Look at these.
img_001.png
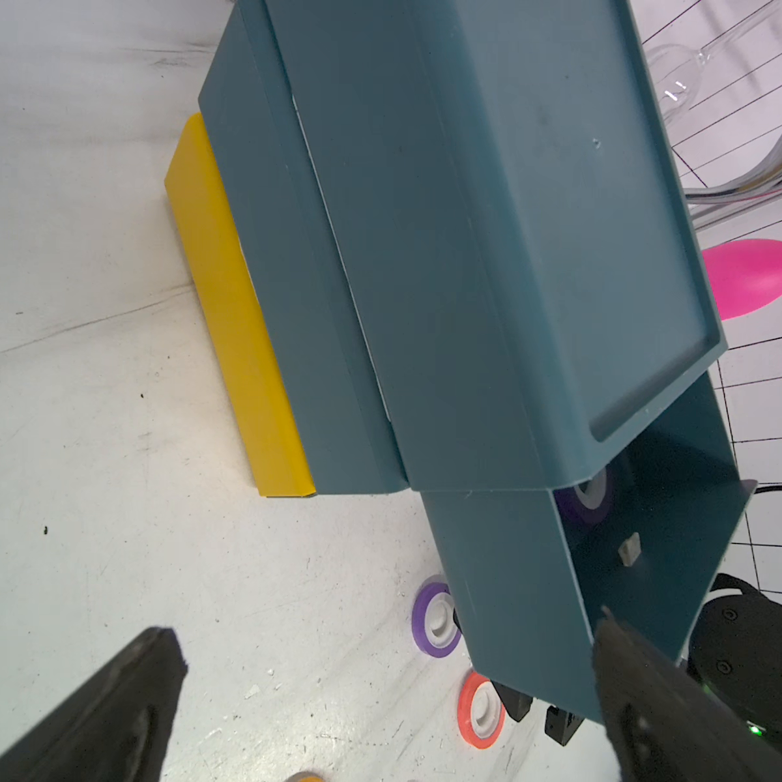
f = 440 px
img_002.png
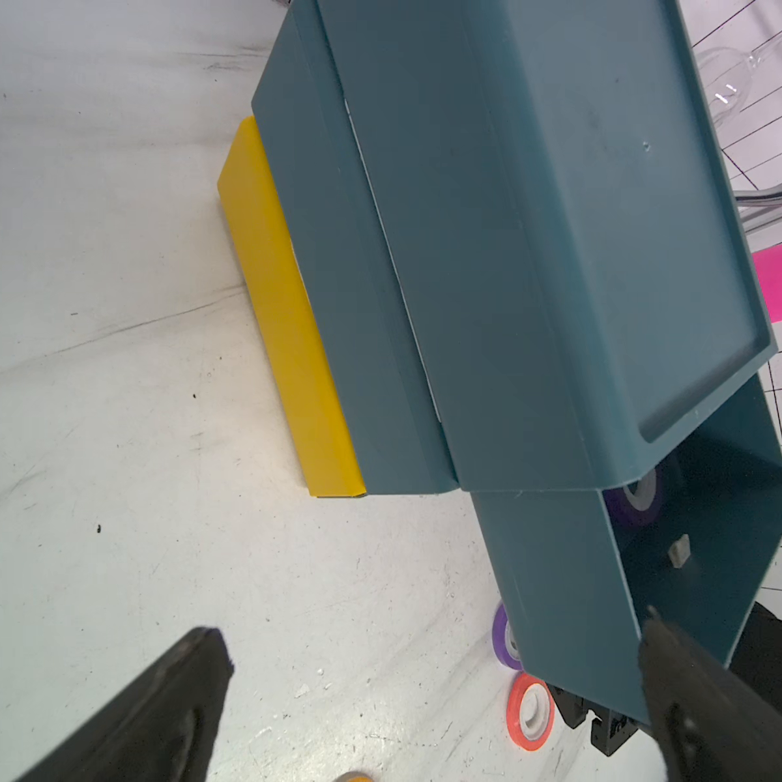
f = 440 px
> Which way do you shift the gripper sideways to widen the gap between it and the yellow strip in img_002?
Right
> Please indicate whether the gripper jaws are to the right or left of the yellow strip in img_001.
Right
